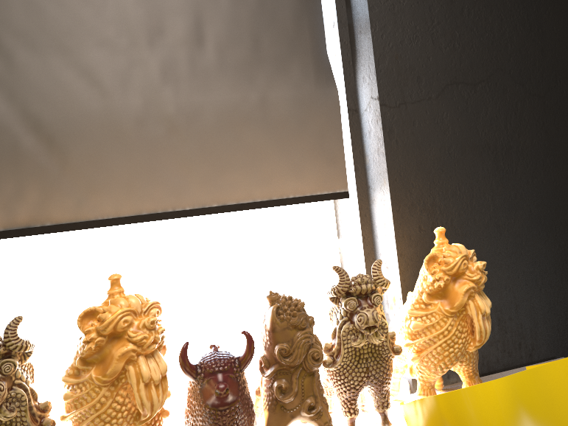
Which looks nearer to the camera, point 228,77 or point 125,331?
point 125,331

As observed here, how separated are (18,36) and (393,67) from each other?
1439mm

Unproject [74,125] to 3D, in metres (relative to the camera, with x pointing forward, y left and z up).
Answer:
(2.44, 0.78, 0.33)

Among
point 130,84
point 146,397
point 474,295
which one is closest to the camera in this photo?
point 146,397

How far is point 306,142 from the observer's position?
2.72 meters

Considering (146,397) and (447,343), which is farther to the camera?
(447,343)

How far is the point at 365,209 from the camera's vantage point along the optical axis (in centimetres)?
280

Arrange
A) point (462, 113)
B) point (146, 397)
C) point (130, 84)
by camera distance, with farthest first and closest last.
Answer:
1. point (462, 113)
2. point (130, 84)
3. point (146, 397)

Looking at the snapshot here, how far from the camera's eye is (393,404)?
8.19 feet

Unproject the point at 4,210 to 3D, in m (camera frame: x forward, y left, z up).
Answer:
(2.38, 1.00, 0.01)

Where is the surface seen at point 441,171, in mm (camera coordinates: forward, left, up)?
(2666, -652, 171)

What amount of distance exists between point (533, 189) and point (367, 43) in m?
0.97

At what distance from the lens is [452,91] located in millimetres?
2685

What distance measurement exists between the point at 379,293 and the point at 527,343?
104 centimetres

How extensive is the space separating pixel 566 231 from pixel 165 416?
74.1 inches

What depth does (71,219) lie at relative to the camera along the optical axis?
8.06ft

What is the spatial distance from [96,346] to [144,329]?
0.13 metres

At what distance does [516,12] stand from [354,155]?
0.97 metres

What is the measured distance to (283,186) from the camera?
8.83 ft

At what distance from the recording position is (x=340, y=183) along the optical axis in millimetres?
2770

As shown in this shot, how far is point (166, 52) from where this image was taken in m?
2.55

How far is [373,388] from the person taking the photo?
2179 millimetres
